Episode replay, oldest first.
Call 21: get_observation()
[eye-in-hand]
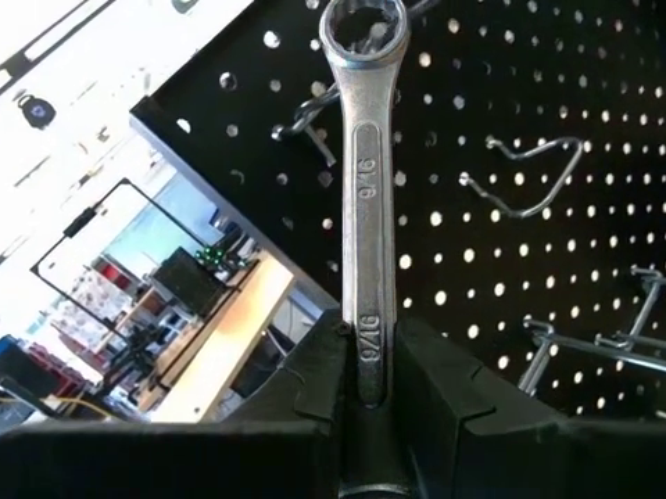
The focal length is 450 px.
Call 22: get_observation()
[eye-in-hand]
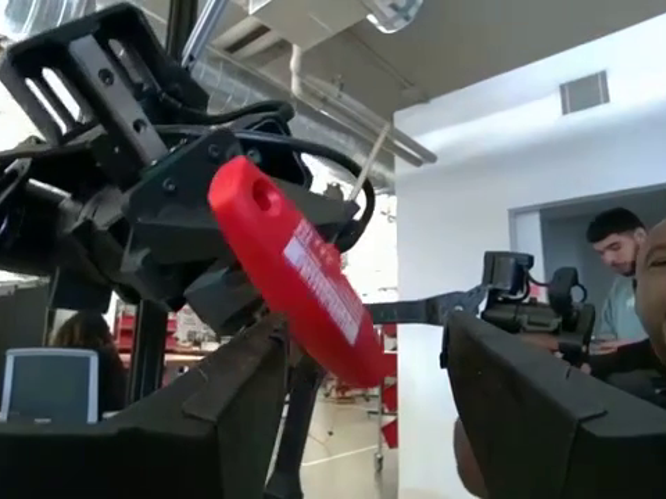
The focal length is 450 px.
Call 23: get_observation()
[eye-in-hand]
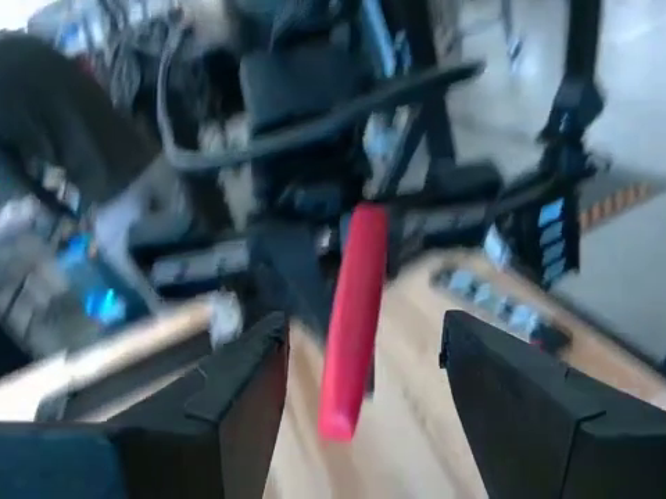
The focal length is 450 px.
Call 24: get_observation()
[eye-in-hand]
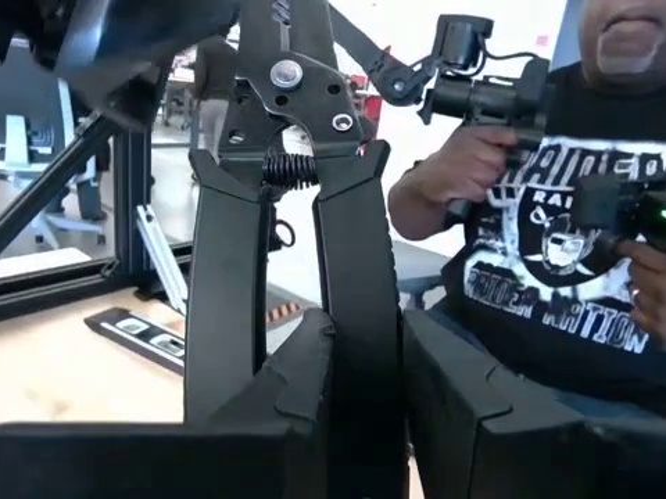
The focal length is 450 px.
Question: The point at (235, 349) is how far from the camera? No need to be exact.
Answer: 4 inches from the camera.

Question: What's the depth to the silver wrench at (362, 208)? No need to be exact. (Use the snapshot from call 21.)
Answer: Close to 4 inches.

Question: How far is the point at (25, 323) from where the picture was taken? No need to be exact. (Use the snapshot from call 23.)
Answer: Its depth is about 111 inches.

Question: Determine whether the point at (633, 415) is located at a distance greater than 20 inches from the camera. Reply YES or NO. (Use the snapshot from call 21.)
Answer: NO.

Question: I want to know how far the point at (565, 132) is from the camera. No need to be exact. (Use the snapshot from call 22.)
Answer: It's roughly 122 inches from the lens.

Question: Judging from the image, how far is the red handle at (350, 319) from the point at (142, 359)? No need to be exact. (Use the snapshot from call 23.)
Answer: Around 28 inches, point to point.

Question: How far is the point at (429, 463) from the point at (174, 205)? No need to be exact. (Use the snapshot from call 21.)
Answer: It's about 127 inches.

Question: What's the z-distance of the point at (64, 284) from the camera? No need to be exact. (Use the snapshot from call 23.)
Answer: Somewhere near 122 inches.

